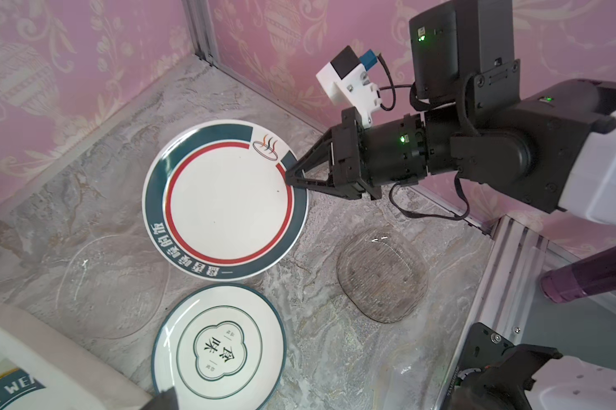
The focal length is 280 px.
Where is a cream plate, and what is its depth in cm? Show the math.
Position in the image: (220, 343)
Endpoints: (180, 302), (259, 407)
Size in pixels = √((259 − 180)² + (407 − 302)²) = 131 px
Physical size ≈ 17.8 cm
Depth = focal length × physical size / size in pixels = 280 × 17.8 / 131 = 38.0 cm
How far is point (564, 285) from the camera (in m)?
0.46
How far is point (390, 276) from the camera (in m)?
0.47
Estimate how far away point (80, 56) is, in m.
0.46
